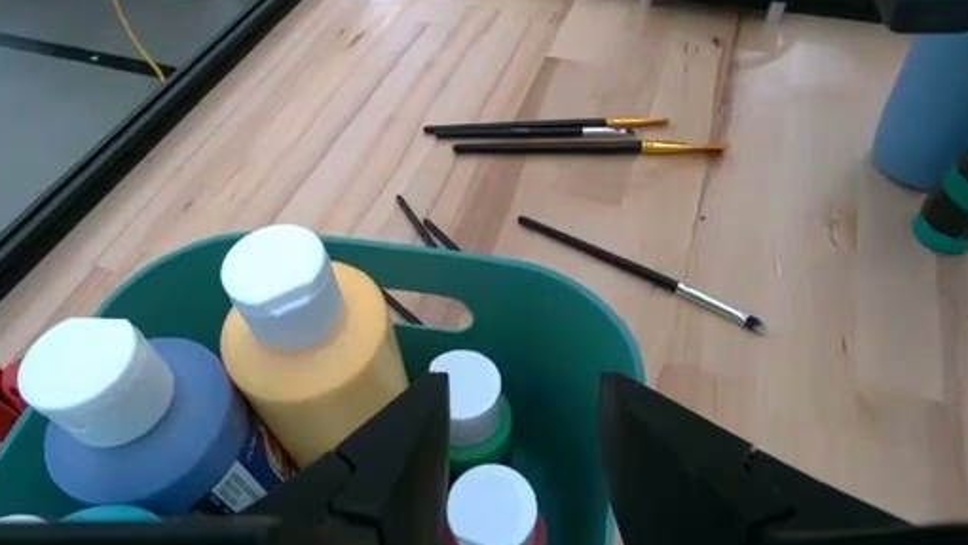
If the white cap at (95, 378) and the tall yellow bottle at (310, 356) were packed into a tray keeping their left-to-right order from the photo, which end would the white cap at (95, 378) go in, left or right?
left
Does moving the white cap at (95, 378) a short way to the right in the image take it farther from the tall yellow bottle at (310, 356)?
no
